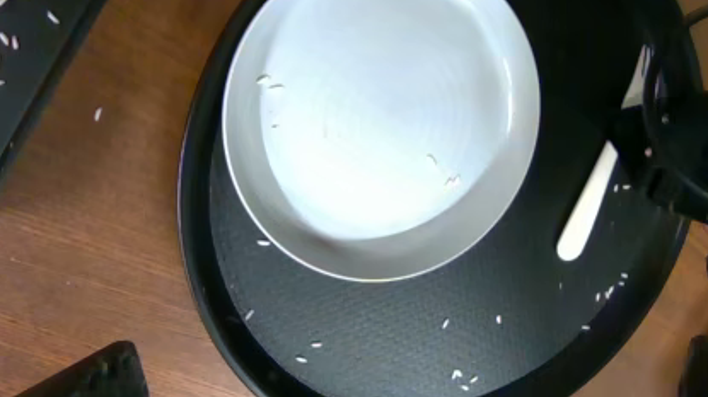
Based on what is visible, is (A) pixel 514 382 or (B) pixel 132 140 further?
(A) pixel 514 382

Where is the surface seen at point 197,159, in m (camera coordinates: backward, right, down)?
(-0.288, -0.078, -0.020)

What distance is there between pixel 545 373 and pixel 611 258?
103mm

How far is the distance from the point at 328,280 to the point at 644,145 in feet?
0.720

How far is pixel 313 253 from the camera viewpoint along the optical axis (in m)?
0.330

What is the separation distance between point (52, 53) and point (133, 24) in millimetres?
38

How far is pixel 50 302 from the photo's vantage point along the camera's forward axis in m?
0.301

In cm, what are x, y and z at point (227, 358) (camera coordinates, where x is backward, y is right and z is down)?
(-31.3, -6.7, 8.6)

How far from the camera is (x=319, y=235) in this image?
33.1 centimetres

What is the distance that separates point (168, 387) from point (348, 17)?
9.09 inches

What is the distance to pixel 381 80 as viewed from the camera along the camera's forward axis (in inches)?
12.39

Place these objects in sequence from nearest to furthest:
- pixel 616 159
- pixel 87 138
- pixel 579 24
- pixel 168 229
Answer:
pixel 87 138 < pixel 168 229 < pixel 579 24 < pixel 616 159

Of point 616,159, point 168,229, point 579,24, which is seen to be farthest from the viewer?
point 616,159

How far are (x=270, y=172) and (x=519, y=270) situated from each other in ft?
0.619

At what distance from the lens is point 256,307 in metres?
0.330

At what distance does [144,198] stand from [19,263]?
0.064 m

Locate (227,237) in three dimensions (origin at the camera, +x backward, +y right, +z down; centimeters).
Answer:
(-31.5, -6.8, 2.1)

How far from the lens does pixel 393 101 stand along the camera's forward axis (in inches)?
12.62

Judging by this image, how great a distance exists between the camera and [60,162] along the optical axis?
0.284 meters

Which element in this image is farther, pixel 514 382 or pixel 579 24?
pixel 514 382

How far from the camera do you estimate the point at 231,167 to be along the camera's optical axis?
294mm

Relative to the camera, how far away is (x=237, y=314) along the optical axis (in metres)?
0.328

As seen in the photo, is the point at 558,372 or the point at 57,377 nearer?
the point at 57,377
